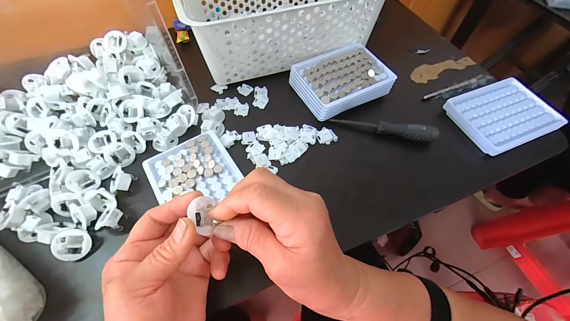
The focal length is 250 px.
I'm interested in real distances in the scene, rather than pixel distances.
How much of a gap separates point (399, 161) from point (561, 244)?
121.3 cm

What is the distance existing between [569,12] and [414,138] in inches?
20.41

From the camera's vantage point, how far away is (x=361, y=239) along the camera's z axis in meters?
0.265

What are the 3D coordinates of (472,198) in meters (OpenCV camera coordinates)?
(0.868, 0.176, 1.167)

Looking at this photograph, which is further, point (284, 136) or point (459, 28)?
point (459, 28)

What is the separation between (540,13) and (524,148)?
472mm

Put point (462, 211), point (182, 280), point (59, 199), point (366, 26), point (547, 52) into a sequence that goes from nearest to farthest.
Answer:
point (182, 280) < point (59, 199) < point (366, 26) < point (547, 52) < point (462, 211)

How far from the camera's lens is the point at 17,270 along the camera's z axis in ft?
0.806

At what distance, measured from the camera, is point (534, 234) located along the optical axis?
1.050 m

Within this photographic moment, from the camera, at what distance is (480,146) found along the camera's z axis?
1.129 feet

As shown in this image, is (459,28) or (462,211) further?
(462,211)

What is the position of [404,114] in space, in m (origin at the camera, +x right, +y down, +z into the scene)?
(0.189, -0.072, 0.396)

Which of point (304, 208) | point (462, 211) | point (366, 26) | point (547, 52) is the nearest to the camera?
point (304, 208)

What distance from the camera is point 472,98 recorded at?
0.372 metres

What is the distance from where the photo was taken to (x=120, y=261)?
0.196 m

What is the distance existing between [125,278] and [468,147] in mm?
428

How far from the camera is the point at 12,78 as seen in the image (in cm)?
36.2

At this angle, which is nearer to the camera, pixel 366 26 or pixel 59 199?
pixel 59 199

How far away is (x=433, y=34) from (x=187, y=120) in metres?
0.455

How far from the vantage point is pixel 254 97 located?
1.291 ft

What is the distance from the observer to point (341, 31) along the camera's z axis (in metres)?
0.387

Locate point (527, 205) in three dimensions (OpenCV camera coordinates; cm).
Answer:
(93.4, 17.5, 96.9)

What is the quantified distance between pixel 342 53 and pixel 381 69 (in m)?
0.066
